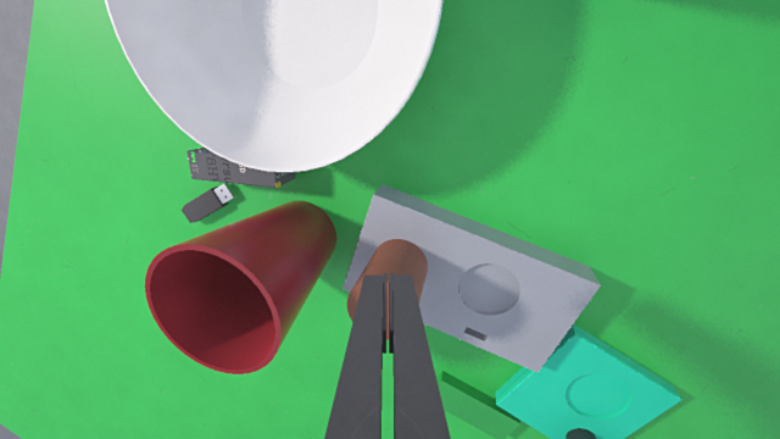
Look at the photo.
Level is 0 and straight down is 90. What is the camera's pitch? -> approximately 65 deg
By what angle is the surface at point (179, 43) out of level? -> approximately 52 deg
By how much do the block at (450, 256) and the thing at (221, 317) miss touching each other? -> approximately 0.6 in
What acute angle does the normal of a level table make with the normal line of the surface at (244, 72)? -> approximately 30 deg
